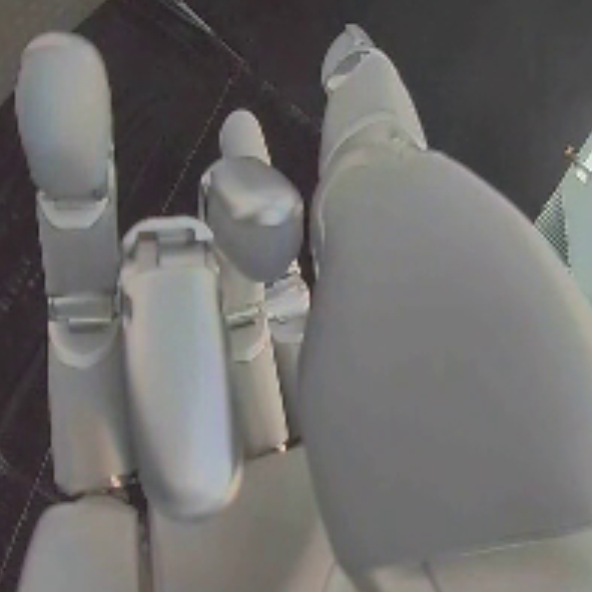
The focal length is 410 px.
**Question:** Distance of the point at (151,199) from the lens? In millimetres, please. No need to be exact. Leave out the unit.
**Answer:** 794

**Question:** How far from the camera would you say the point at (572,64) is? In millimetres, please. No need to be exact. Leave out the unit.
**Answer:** 908

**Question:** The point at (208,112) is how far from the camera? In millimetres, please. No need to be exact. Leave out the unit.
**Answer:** 889

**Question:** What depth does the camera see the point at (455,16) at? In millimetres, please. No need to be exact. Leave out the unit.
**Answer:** 889

